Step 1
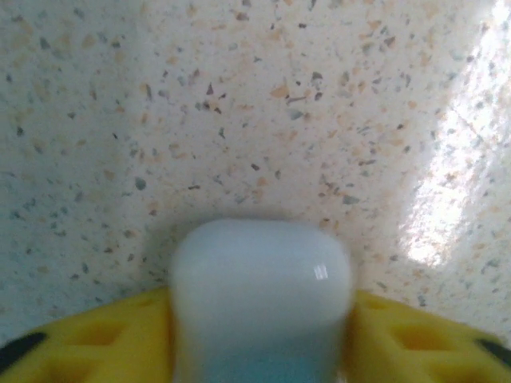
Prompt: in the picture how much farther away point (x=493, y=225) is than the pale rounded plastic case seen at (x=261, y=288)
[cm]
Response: 2.0 centimeters

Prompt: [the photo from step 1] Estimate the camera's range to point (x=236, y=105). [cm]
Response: 7.9 centimeters

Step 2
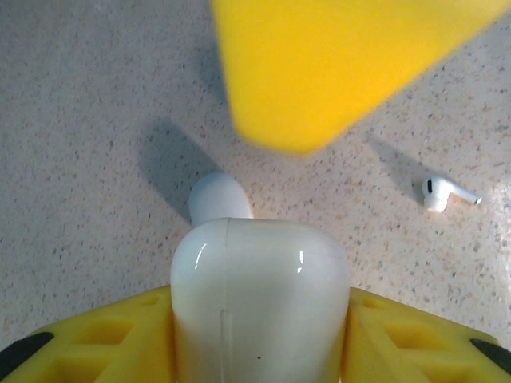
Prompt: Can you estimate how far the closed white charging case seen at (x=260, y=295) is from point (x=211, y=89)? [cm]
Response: 25.0 centimeters

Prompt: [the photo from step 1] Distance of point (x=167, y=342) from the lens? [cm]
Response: 7.4 centimeters

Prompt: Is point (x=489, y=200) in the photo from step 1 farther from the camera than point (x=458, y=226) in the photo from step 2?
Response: nope

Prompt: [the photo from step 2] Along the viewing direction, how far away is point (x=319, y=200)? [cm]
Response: 22.0 centimeters

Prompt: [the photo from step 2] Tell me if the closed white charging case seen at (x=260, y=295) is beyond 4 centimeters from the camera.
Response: yep

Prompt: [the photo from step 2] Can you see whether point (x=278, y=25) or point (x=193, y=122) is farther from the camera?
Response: point (x=193, y=122)

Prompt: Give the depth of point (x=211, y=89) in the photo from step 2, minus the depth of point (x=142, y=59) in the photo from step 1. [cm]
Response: 20.8 centimeters

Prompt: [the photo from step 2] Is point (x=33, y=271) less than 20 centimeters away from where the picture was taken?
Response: nope

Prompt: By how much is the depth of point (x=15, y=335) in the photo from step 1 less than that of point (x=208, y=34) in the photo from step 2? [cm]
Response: 21.2 centimeters

